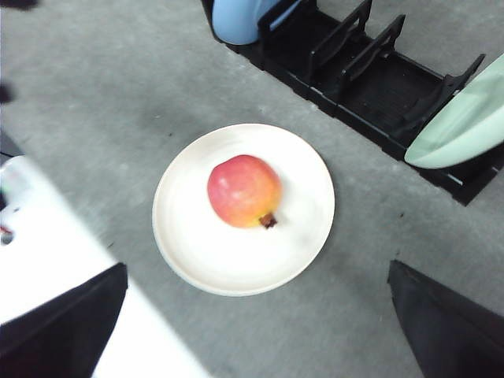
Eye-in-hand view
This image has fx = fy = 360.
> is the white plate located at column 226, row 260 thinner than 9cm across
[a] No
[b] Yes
[a] No
